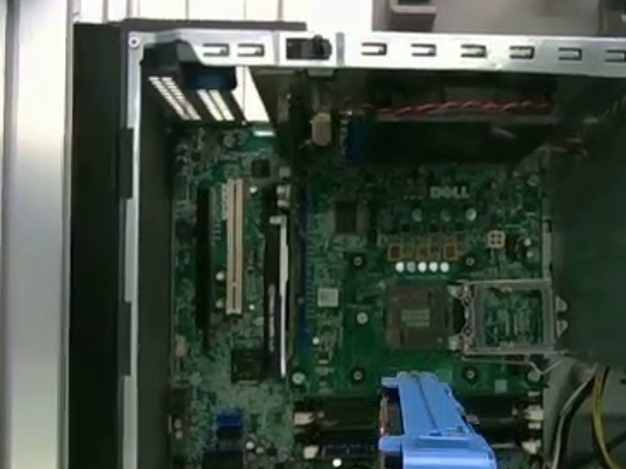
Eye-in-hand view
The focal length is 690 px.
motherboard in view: Yep.
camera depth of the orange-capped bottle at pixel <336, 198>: No orange-capped bottle in this image.
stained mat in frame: Nope.
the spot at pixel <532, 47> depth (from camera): 30.2 centimeters.
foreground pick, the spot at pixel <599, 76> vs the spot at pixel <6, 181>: The spot at pixel <599, 76>.
